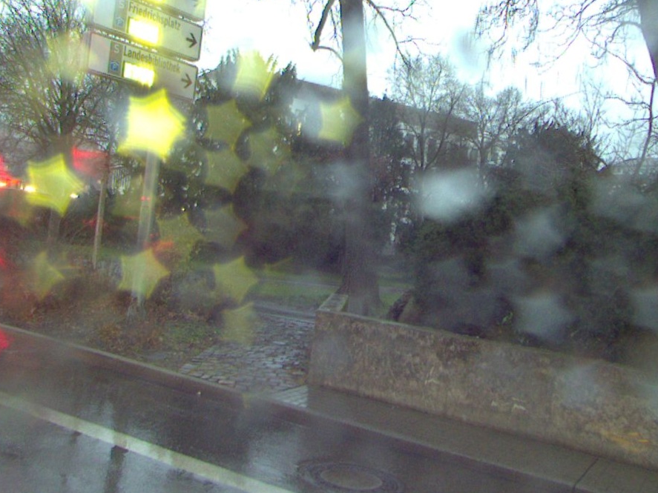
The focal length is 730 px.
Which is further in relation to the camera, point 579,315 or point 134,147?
point 134,147

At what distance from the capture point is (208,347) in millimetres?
9457

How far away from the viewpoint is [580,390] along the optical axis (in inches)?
251

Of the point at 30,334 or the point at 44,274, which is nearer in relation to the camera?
the point at 30,334

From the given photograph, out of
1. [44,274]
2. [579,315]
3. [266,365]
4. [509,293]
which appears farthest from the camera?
[44,274]

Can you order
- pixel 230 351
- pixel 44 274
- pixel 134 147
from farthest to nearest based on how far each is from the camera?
pixel 134 147, pixel 44 274, pixel 230 351

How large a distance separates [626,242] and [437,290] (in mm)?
2284

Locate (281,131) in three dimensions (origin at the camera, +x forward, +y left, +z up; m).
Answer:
(31.99, 2.06, 4.81)

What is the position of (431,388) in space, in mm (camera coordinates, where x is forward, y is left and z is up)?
(7118, -1000, -1340)

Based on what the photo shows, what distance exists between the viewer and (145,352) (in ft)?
28.9

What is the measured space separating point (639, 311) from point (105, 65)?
6.98 metres

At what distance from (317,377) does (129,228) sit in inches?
975

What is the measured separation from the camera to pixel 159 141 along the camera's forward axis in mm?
32025

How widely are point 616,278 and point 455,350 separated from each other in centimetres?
181

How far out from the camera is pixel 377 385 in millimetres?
7403

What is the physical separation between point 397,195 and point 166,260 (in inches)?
1119

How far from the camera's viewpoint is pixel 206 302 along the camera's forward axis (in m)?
12.1

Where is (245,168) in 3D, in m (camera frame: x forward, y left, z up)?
(29.20, 3.35, 2.99)

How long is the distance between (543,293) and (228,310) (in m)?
5.94

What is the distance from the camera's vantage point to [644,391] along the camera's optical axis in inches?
240

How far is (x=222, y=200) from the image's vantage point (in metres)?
30.3

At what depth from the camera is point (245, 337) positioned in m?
10.6

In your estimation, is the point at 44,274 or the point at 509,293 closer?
the point at 509,293
